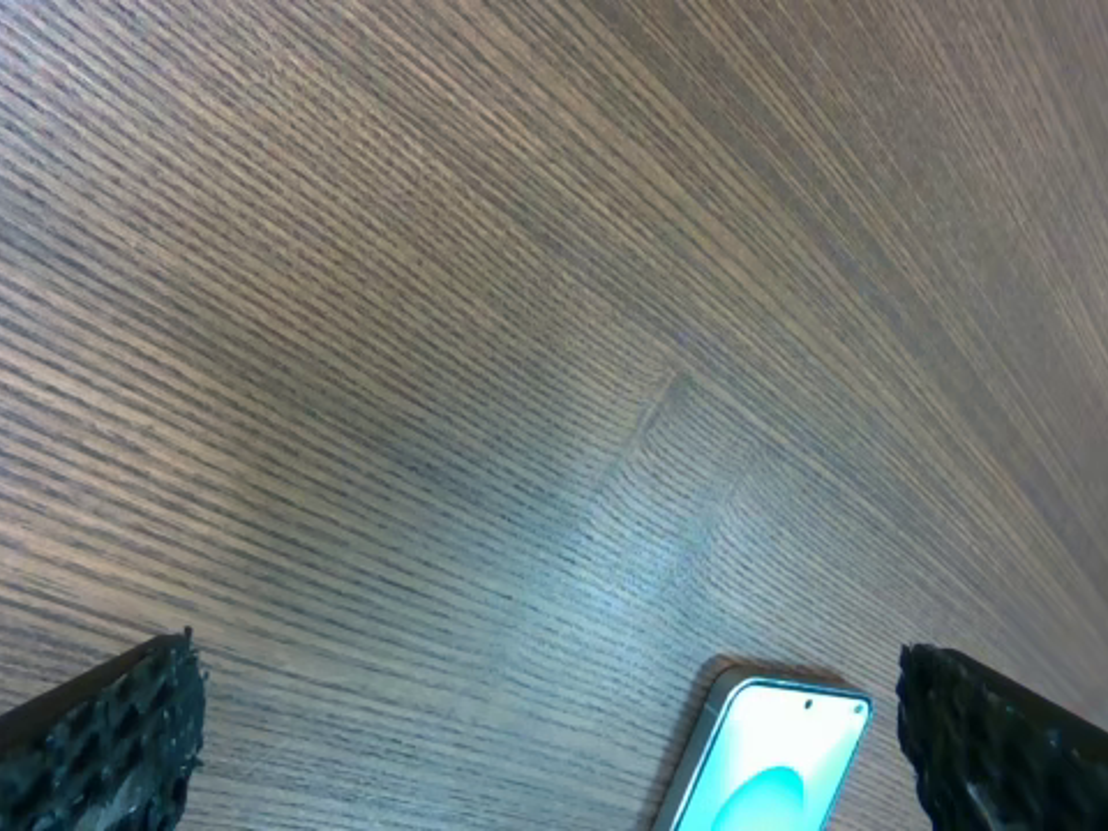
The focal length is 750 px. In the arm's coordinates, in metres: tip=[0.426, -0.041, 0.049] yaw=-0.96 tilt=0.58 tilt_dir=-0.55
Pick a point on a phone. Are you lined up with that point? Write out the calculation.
Phone: at (781, 725)
Spot straight below the gripper: (393, 522)
Gap right in the picture ≈ 0.111 m
Gap up in the picture ≈ -0.082 m
Picture right, in the arm's axes = (cos(yaw), sin(yaw)) = (cos(-0.96), sin(-0.96)) = (0.574, -0.819)
Picture up, in the arm's axes = (-sin(yaw), cos(yaw)) = (0.819, 0.574)
Move = gap right * picture right + gap up * picture up = 0.111 * (0.574, -0.819) + (-0.082) * (0.819, 0.574) = (-0.003, -0.138) m
New position = tip + move = (0.426, -0.041) + (-0.003, -0.138) = (0.423, -0.179) m
Length of the move = sqrt((-0.003)^2 + (-0.138)^2) = 0.138 m
Lined up (within 0.02 m)? 0.138 >= 0.02, so no
